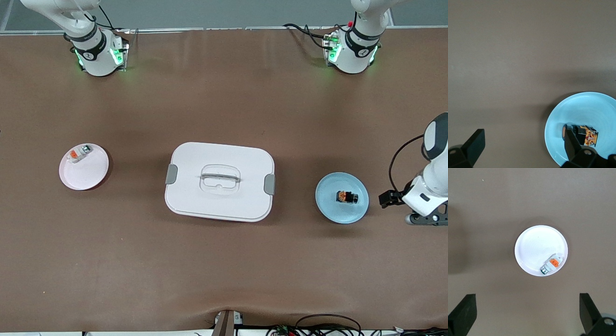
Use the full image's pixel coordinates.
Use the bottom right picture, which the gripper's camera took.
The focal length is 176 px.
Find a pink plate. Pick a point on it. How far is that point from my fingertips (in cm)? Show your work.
Where the fingertips would meet: at (527, 296), depth ~ 16.4 cm
Pink plate: at (534, 245), depth ~ 62.2 cm
Ahead = object depth - fingertip depth = 62.2 - 16.4 = 45.8 cm
Right of the fingertips ~ -0.8 cm
Down from the fingertips ~ -1.2 cm
Straight-line distance = sqrt(ahead**2 + right**2 + down**2) = sqrt(45.8**2 + (-0.8)**2 + (-1.2)**2) = 45.8 cm
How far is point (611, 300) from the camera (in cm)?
66.2
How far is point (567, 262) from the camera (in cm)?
63.6
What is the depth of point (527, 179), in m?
0.58
